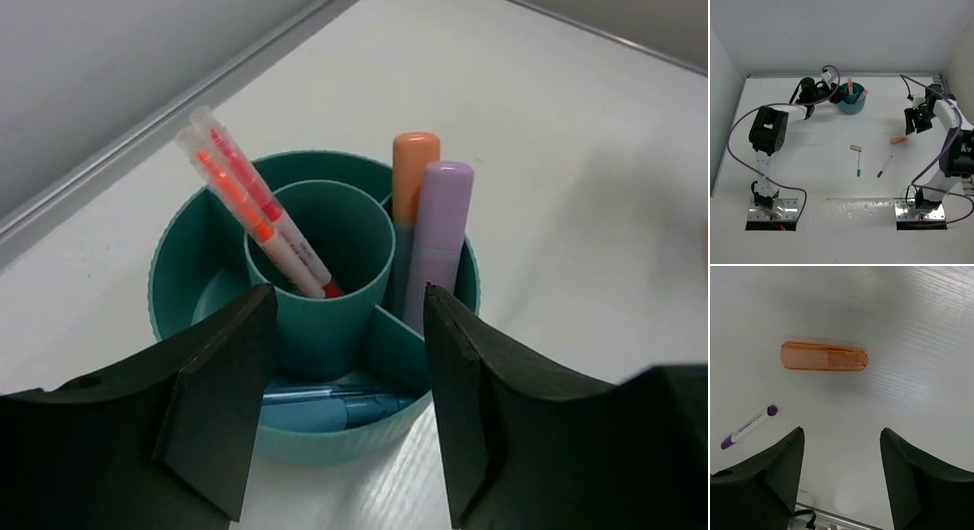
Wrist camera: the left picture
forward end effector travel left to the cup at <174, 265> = 0.058m.
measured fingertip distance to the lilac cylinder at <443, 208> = 0.087m.
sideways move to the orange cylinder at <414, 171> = 0.030m right.
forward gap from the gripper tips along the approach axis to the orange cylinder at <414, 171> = 0.089m.
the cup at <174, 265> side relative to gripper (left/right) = Left.
